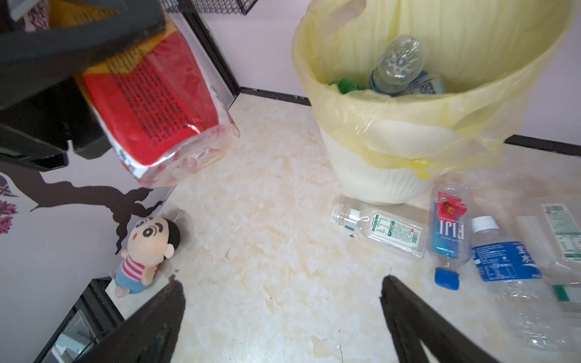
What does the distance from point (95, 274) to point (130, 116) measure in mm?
753

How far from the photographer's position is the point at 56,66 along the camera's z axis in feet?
0.268

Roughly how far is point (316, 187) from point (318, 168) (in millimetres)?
50

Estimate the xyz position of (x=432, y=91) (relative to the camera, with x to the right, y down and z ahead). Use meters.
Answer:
(0.228, -0.114, 0.308)

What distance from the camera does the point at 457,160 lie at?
229 millimetres

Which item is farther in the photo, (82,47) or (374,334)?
(374,334)

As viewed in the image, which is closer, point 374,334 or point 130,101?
point 130,101

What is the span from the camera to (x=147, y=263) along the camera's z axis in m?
0.483

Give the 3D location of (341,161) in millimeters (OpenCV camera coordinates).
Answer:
(100, -17, 346)

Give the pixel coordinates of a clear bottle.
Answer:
(395,63)

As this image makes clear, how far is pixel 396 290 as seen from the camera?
0.084 m

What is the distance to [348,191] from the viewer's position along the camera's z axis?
18.08 inches

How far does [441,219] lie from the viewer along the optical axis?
343 mm

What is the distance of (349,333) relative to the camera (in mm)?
356

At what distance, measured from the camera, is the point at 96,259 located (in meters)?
0.586

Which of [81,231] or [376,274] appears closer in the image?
[376,274]

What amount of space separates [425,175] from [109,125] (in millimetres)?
296

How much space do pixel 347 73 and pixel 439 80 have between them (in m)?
0.153
